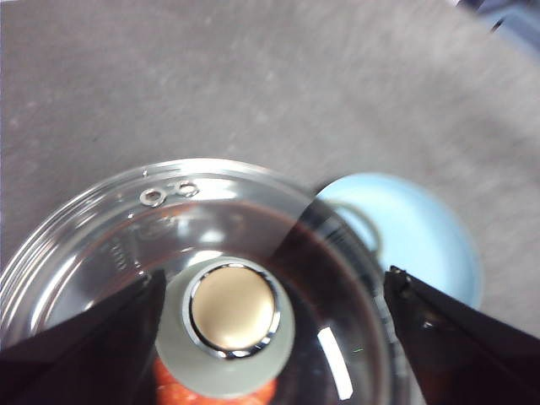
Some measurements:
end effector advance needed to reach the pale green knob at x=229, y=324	0.030 meters
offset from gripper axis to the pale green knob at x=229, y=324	left: 0.022 meters; down: 0.042 meters
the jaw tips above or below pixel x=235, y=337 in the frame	above
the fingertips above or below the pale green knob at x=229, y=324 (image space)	above
